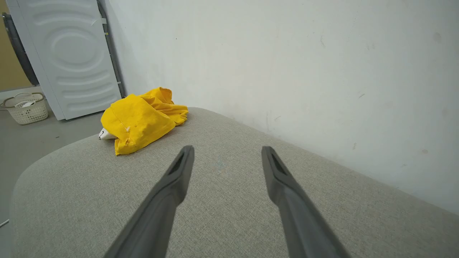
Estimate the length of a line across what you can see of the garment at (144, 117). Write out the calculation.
Real size ≈ 12.4 cm
Edge pixels: (133, 94), (156, 140)
Apparent size = √((156 − 133)² + (140 − 94)²) = 51 px
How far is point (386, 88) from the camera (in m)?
0.36
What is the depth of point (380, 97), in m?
0.37
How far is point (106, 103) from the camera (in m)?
1.51
